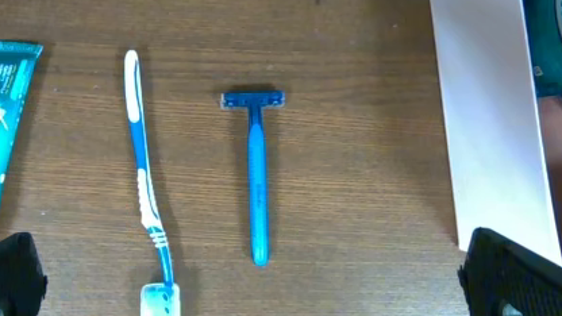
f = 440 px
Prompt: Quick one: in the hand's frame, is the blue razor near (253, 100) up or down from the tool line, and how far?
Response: The up/down move of the end effector in its own frame that lines it up with the blue razor near (253, 100) is 5.9 centimetres down.

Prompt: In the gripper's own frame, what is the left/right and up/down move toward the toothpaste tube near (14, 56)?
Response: Move the gripper 15.9 centimetres left and 2.8 centimetres down.

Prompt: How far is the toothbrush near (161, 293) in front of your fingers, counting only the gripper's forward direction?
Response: 12.1 centimetres or so.

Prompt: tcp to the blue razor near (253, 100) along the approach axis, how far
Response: It's 19.5 centimetres.

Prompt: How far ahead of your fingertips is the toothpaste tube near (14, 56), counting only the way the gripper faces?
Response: Something like 19.9 centimetres.

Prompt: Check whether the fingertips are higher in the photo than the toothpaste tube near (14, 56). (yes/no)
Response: No.

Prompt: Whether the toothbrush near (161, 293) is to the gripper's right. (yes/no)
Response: no

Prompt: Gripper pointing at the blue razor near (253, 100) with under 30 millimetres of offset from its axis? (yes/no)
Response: no

